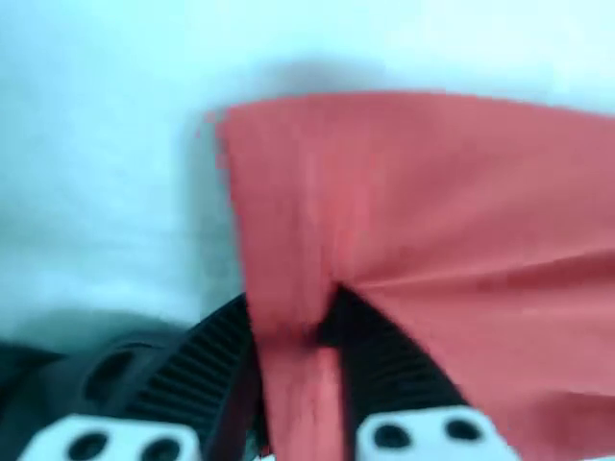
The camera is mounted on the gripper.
| which farther the point at 489,222 or the point at 163,394 | the point at 489,222 |
| nearer item, the point at 42,241 vs the point at 46,36 | the point at 46,36 |
| the point at 157,392 depth from viewpoint | 8.6 cm |
| the point at 168,413 range from camera | 8.2 cm |
| the point at 4,139 depth value | 8.1 cm |
| 3D dist the point at 46,36 to the point at 489,222 | 10.8 cm |
| range the point at 168,413 to the point at 157,392 | 0.6 cm |
| Euclidean the point at 4,139–the point at 42,241 | 2.5 cm |
